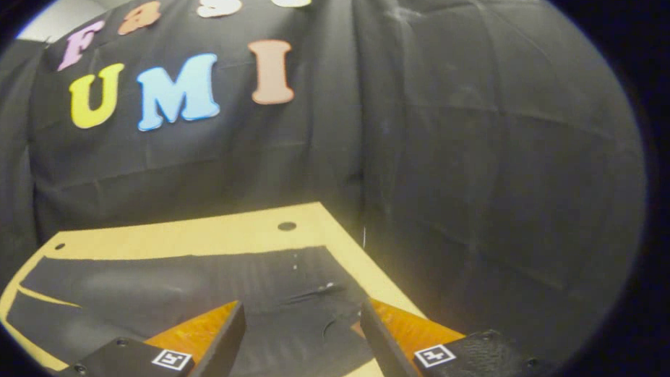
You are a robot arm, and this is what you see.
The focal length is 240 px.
* **Euclidean distance the table near (186,235) to pixel (415,74):** 92.2 centimetres.
* **the table near (186,235) depth from viewpoint:** 61.5 centimetres.
* **pixel (411,249) depth value:** 76.7 centimetres.
* **pixel (173,100) to pixel (166,224) straight line:** 55.0 centimetres.
* **pixel (166,224) distance from lens:** 69.5 centimetres.
* **distance from pixel (113,119) to pixel (411,249):** 133.0 centimetres.
